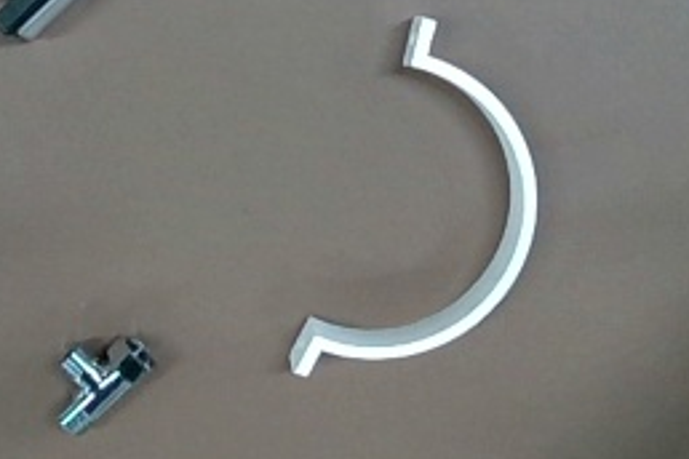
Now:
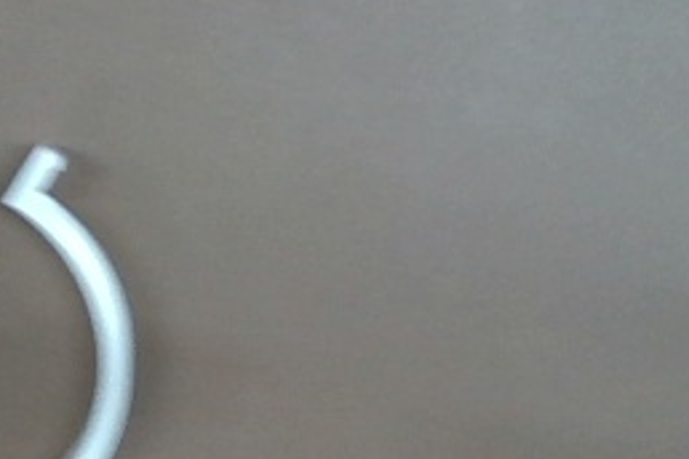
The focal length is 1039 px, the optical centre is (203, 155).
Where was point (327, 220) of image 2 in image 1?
[637, 2]
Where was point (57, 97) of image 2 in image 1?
out of view
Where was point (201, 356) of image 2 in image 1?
[575, 135]
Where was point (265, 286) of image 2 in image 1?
[607, 67]
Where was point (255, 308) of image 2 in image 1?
[604, 86]
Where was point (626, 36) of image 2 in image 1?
out of view
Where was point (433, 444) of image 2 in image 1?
out of view
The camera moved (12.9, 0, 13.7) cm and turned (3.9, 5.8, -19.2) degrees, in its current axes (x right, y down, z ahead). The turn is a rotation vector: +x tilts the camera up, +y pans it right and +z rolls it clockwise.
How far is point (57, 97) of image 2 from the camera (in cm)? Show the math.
Same point in image 1: out of view, so can't triangulate
Depth ≈ 41.2 cm
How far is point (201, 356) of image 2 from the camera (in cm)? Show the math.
Same point in image 1: (575, 135)
Lens distortion: small
Corrected for the turn = (575, 135) rotated by (-3.9, -5.8, 19.2) degrees = (438, 307)
Parallax in x = 438 − 201 = 237 px
Pixels from centre = 438 − 203 = 235 px
Depth = (focal length × move right − pixels from centre × move ahead) ÷ parallax = (1039 × 12.9 − 235 × 13.7) ÷ 237 = (13403.1 − 3219.5) ÷ 237 = 10183.6 ÷ 237 = 43.0 cm
